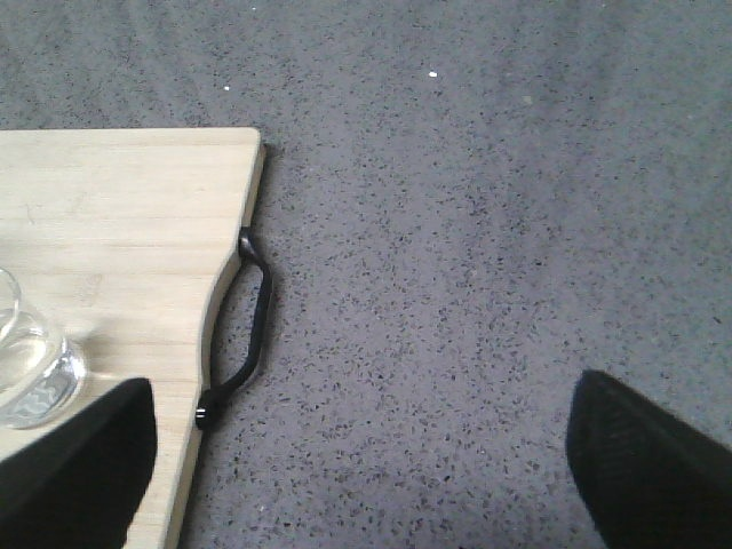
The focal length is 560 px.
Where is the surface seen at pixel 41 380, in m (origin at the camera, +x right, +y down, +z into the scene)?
(-0.147, 0.053, 0.252)

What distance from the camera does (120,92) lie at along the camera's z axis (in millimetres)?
424

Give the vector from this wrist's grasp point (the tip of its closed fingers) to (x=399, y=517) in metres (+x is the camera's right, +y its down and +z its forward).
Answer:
(0.012, 0.074, 0.117)

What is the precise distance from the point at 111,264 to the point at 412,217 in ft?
0.55

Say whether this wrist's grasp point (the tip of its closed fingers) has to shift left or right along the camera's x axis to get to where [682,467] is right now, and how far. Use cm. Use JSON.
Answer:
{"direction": "right", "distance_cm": 4.4}

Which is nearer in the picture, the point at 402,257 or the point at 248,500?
the point at 248,500

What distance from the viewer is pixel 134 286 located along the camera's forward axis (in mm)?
291

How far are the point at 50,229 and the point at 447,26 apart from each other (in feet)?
1.07

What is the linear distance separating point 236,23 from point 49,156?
0.20 m

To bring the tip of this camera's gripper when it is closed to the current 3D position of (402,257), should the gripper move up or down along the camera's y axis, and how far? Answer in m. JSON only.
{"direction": "up", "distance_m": 0.034}

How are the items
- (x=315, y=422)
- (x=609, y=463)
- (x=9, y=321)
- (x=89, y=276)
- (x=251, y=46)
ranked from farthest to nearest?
(x=251, y=46)
(x=89, y=276)
(x=315, y=422)
(x=9, y=321)
(x=609, y=463)

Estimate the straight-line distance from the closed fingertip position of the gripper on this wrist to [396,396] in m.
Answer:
0.15

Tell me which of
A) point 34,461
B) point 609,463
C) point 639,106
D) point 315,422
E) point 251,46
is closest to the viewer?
point 34,461

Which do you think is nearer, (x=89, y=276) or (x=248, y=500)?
(x=248, y=500)

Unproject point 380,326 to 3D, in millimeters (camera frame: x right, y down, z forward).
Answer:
(5, 33, 290)

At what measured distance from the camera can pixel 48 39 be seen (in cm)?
47.3

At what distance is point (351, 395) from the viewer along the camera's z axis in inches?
10.54

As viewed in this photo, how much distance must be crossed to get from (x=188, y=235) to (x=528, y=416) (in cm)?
20.0

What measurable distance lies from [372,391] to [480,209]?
132 mm

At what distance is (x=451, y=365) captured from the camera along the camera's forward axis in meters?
0.27

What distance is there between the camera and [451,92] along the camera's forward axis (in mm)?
403

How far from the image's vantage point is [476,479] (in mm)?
242

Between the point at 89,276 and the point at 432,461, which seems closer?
the point at 432,461

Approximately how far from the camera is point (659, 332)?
0.917 ft

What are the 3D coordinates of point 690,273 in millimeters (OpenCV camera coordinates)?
(169, 6, 299)

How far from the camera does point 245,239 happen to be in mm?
310

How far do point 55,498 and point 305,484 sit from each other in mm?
176
